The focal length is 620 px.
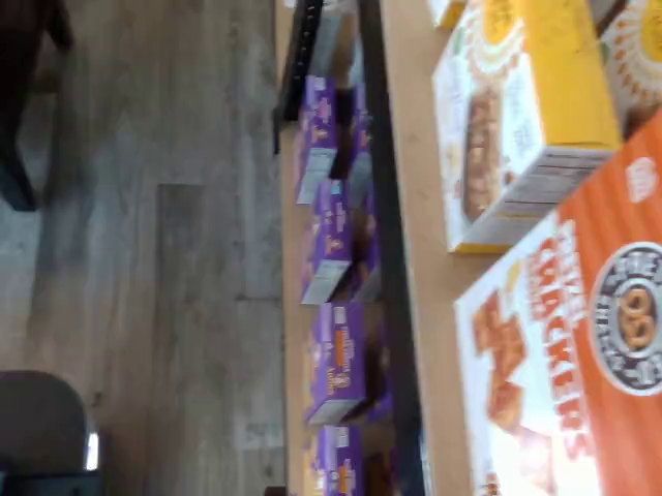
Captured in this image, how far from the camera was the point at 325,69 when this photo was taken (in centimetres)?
115.9

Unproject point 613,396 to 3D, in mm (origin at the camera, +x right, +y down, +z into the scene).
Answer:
(106, 53, 244)

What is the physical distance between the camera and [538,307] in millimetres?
304

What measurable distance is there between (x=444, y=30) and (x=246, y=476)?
78.6 centimetres

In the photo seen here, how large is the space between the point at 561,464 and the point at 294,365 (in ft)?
2.61

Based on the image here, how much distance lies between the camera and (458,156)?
423mm

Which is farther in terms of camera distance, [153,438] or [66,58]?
[66,58]

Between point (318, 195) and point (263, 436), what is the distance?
1.370 feet

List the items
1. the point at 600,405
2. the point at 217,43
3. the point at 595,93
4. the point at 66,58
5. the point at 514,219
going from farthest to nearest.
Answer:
1. the point at 217,43
2. the point at 66,58
3. the point at 514,219
4. the point at 595,93
5. the point at 600,405

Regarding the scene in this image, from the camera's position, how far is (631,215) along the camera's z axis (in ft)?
0.80

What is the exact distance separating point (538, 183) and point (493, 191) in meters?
0.03

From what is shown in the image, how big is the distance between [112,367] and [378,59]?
0.76m

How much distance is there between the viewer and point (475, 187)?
1.290ft

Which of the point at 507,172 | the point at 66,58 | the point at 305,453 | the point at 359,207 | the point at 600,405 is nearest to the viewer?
the point at 600,405

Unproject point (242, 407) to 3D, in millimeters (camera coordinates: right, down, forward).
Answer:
(-167, 254, 1070)

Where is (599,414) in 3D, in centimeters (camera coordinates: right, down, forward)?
(10.4, 6.2, 25.2)

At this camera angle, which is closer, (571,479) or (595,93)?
(571,479)

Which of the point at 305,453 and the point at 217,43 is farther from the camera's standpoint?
the point at 217,43

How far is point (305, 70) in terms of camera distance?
1.10 m

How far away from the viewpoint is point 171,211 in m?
1.20

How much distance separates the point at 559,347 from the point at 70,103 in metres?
1.21

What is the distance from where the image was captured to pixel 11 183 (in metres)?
1.05

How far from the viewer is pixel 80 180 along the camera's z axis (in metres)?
1.19
